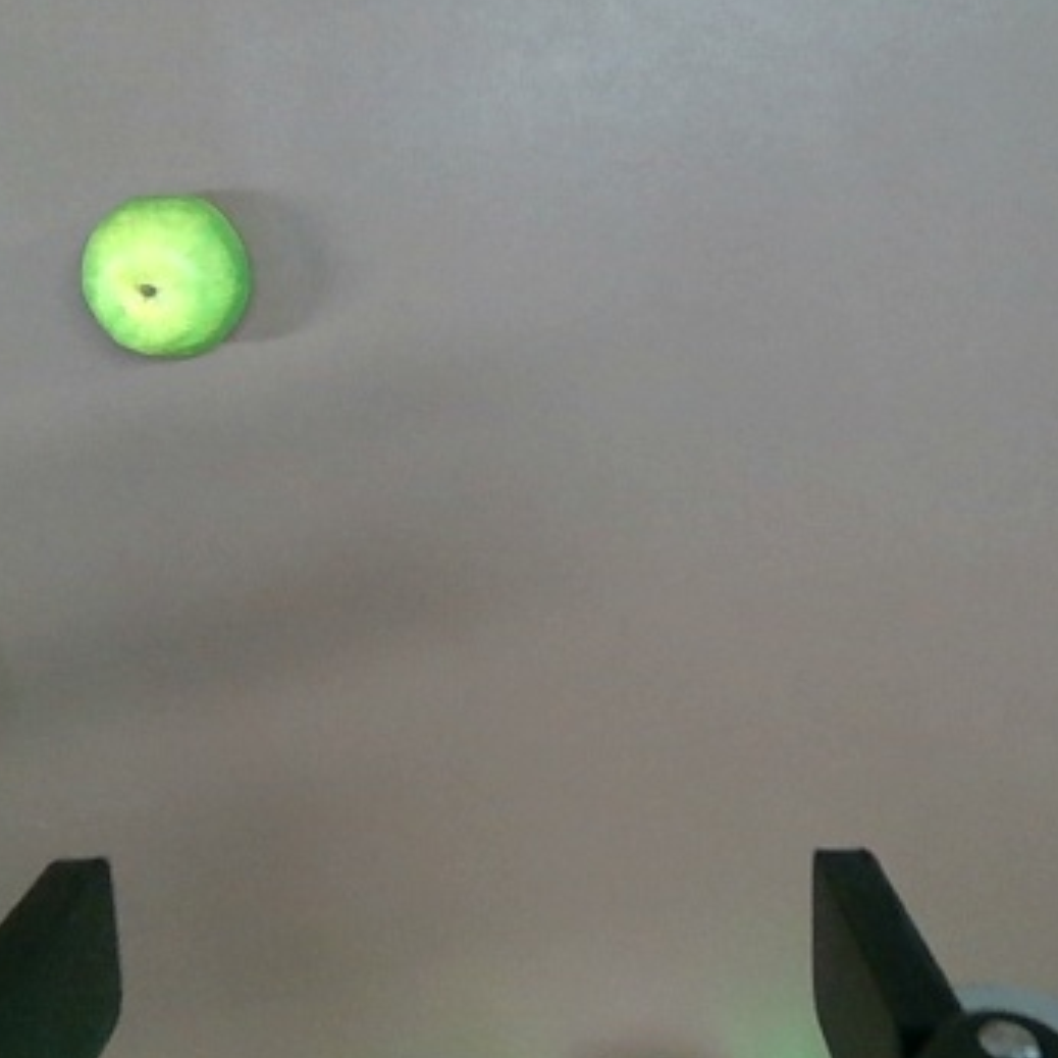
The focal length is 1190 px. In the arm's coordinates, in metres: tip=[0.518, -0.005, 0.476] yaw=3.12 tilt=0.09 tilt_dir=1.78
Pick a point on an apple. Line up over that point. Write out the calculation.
Apple: at (166, 276)
Spot straight below the gripper: (496, 373)
Error right in the picture ~ -0.150 m
Error up in the picture ~ 0.059 m
Picture right, in the arm's axes = (cos(yaw), sin(yaw)) = (cos(3.12), sin(3.12)) = (-1.000, 0.022)
Picture up, in the arm's axes = (-sin(yaw), cos(yaw)) = (-0.022, -1.000)
Move = error right * picture right + error up * picture up = -0.150 * (-1.000, 0.022) + 0.059 * (-0.022, -1.000) = (0.149, -0.062) m
Target = tip + move = (0.518, -0.005) + (0.149, -0.062) = (0.667, -0.067) m
Distance to move = sqrt(0.149**2 + (-0.062)**2) = 0.161 m
Lined up already (within 0.02 m)? 0.161 >= 0.02, so no
